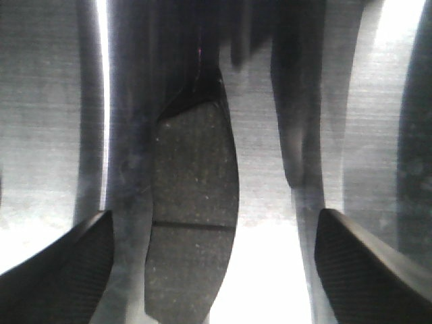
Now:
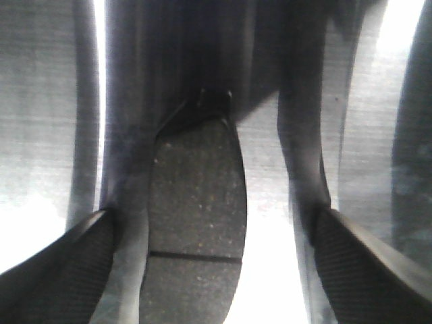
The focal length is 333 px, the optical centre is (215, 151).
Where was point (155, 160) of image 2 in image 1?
[156, 139]
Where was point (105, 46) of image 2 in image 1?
[113, 41]
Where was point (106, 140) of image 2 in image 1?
[112, 123]
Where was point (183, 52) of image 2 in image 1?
[180, 45]
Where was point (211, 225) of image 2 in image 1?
[206, 197]
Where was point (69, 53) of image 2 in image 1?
[82, 48]
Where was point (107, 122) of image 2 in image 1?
[113, 108]
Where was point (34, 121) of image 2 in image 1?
[51, 108]
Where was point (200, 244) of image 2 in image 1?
[197, 214]
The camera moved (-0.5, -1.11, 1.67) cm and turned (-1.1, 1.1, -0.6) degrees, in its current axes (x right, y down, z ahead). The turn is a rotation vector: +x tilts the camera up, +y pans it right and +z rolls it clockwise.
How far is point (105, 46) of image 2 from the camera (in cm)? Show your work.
Same point in image 1: (113, 41)
Lens distortion: small
Without the rotation = (113, 41) rotated by (1.1, -1.1, 0.6) degrees = (106, 32)
Shift in y = 32 − 46 = -14 px
Pixels from centre = 32 − 151 = -119 px
Depth = (focal length × move down − pixels from centre × move ahead) / shift = (333 × (-1.11) − (-119) × 1.67) / (-14) = (-369.63 − (-198.73)) / (-14) = -170.9 / (-14) = 12.2 cm
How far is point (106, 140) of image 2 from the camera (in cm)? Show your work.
Same point in image 1: (112, 123)
Lens distortion: small
Without the rotation = (112, 123) rotated by (1.1, -1.1, 0.6) degrees = (105, 115)
Shift in y = 115 − 140 = -25 px
Pixels from centre = 115 − 151 = -36 px
Depth = (focal length × move down − pixels from centre × move ahead) / shift = (333 × (-1.11) − (-36) × 1.67) / (-25) = (-369.63 − (-60.12)) / (-25) = -309.51 / (-25) = 12.4 cm
